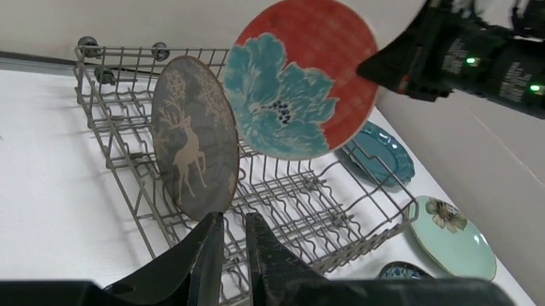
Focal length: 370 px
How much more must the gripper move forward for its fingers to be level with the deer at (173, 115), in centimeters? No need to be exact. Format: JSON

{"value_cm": 29}

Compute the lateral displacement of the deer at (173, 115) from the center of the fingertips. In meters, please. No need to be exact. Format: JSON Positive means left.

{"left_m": 0.09}

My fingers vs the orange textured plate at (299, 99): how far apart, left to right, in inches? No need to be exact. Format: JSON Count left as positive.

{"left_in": -3}

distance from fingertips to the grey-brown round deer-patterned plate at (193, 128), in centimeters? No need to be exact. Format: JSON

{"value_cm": 32}

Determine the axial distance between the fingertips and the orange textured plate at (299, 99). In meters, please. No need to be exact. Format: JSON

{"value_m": 0.30}

